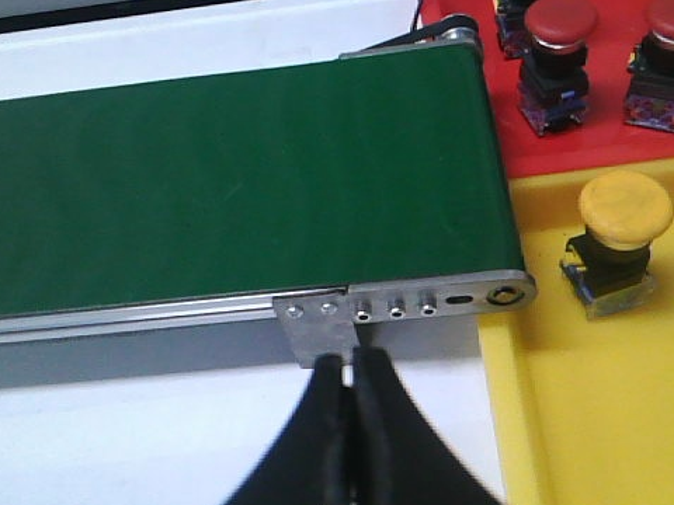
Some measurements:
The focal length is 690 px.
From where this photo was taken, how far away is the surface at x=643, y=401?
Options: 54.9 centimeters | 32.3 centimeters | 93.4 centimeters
32.3 centimeters
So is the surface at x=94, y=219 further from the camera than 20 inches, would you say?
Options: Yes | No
No
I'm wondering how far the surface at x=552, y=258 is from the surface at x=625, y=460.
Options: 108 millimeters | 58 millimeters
108 millimeters
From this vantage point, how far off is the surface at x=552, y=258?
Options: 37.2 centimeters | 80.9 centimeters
37.2 centimeters
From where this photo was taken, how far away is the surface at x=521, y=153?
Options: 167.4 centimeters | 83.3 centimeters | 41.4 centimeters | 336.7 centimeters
41.4 centimeters
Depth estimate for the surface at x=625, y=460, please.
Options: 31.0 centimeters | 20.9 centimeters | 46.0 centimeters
31.0 centimeters
